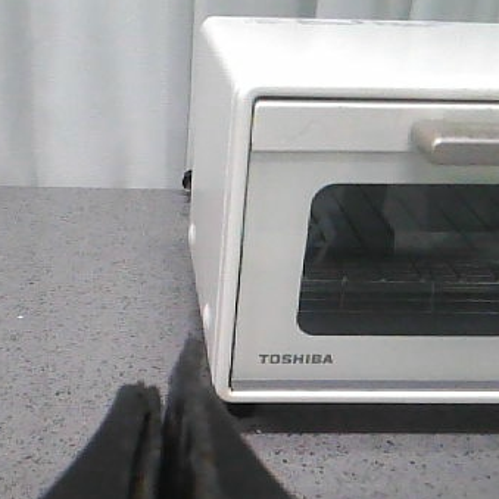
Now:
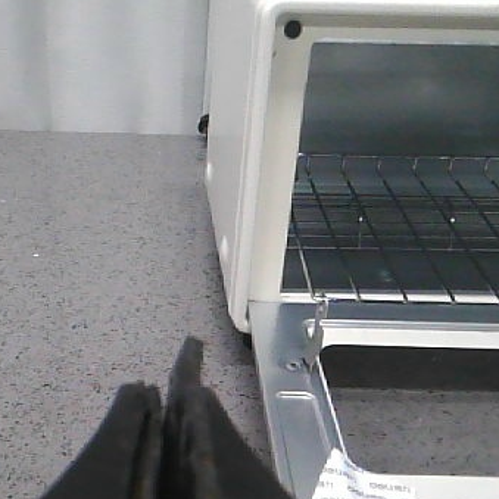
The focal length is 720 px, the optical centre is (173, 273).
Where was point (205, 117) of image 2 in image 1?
[188, 173]
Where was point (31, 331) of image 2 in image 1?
[14, 399]
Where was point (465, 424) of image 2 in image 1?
[447, 495]
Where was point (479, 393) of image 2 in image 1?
[460, 462]
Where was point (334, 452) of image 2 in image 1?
out of view
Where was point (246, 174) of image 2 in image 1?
[226, 248]
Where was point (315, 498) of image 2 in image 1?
out of view
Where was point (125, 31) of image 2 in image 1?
[110, 90]
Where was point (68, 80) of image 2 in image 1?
[54, 136]
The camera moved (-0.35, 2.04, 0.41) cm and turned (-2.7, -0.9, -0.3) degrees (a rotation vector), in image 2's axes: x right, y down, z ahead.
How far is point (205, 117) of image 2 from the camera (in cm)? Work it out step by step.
Same point in image 1: (188, 173)
Lens distortion: small
Without the rotation = (188, 173) rotated by (2.7, 0.9, 0.3) degrees = (200, 138)
Parallax in y = 138 − 117 = 21 px
Pixels from centre = 138 − 273 = -135 px
Depth = (focal length × move down − pixels from centre × move ahead) / parallax = (720 × 2.04 − (-135) × 0.41) / 21 = (1468.8 − (-55.35)) / 21 = 1524.15 / 21 = 72.6 cm
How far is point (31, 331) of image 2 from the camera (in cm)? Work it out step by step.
Same point in image 1: (14, 399)
Lens distortion: small
Without the rotation = (14, 399) rotated by (2.7, 0.9, 0.3) degrees = (26, 363)
Parallax in y = 363 − 331 = 32 px
Pixels from centre = 363 − 273 = 90 px
Depth = (focal length × move down − pixels from centre × move ahead) / parallax = (720 × 2.04 − 90 × 0.41) / 32 = (1468.8 − 36.9) / 32 = 1431.9 / 32 = 44.7 cm
